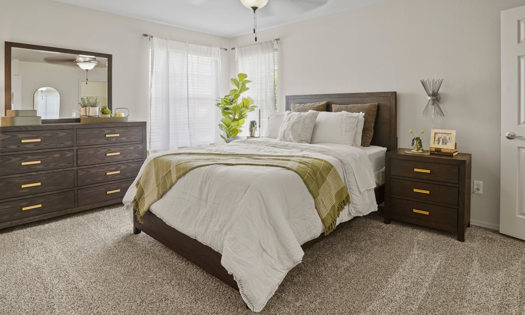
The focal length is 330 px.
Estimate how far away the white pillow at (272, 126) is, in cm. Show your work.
Opposite edges: (277, 111), (271, 138)
Real size ≈ 34.4 cm
Size in pixels = sqrt((277 - 271)^2 + (138 - 111)^2) = 28 px
Depth = focal length * real size / size in pixels = 330 * 34.4 / 28 = 405.4 cm
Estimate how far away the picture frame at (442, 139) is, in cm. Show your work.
Opposite edges: (430, 139), (455, 139)
Real size ≈ 23.7 cm
Size in pixels = 455 - 430 = 25 px
Depth = focal length * real size / size in pixels = 330 * 23.7 / 25 = 312.8 cm
